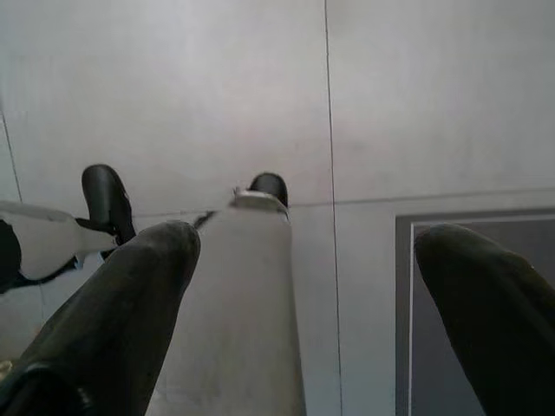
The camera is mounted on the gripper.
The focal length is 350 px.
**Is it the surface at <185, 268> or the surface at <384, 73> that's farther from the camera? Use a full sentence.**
Depth comparison of the surface at <185, 268> and the surface at <384, 73>: the farther is the surface at <384, 73>.

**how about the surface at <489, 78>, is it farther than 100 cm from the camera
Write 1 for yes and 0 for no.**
0

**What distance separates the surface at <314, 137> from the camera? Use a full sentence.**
In camera coordinates, the surface at <314, 137> has a depth of 60.4 cm.

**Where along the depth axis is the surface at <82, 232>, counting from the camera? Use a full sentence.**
The camera depth at the surface at <82, 232> is 53.0 cm.

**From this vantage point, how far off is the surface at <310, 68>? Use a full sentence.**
The surface at <310, 68> has a depth from the camera of 58.1 cm.

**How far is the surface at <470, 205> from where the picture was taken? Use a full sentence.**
The range from the camera to the surface at <470, 205> is 60.9 cm.

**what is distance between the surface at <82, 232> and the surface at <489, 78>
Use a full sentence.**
The Euclidean distance from the surface at <82, 232> to the surface at <489, 78> measures 69.2 cm.

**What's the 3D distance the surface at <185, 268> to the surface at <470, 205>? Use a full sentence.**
Between the surface at <185, 268> and the surface at <470, 205>, the distance is 62.9 cm.

